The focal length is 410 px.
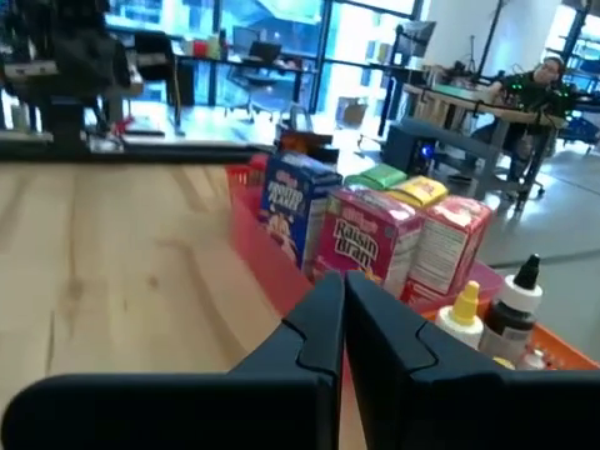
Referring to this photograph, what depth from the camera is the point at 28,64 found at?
44.2cm

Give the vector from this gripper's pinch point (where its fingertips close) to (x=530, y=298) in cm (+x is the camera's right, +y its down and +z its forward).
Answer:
(15.0, 3.4, 17.4)

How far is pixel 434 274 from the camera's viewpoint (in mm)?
337

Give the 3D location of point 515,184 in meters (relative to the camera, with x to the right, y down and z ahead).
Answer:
(1.824, -0.343, 3.368)

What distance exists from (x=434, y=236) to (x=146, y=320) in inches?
9.87

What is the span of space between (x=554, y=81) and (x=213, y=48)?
2.964 meters

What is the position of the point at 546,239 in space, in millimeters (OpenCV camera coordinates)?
(1863, 109, 2994)

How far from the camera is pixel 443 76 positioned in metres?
3.643

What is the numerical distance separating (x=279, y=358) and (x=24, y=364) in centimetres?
30.5

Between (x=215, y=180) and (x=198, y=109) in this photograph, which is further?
(x=198, y=109)

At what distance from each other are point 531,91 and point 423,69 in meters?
1.139

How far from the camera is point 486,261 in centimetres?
248.8

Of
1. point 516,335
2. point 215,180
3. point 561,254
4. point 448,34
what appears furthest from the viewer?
point 448,34

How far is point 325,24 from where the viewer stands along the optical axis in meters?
4.709

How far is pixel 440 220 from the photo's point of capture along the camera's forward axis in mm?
327

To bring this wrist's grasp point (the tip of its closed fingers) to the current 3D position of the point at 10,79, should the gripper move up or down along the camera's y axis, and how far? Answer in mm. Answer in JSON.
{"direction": "up", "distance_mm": 175}

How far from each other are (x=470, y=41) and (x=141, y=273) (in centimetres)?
473.1

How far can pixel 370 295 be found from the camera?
8.8 cm

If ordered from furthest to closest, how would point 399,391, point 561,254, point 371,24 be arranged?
point 371,24, point 561,254, point 399,391

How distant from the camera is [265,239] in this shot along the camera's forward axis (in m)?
0.388

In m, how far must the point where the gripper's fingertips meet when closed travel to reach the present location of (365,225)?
0.219

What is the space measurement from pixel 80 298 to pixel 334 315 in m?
0.352

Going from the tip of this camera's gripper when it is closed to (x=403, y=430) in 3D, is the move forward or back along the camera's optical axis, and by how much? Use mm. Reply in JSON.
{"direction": "back", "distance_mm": 48}

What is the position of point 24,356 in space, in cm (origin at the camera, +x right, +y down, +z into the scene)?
(-19.6, 9.4, 29.4)

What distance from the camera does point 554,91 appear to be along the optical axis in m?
3.081

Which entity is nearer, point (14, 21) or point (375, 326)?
point (375, 326)

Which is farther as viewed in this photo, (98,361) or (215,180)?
(215,180)
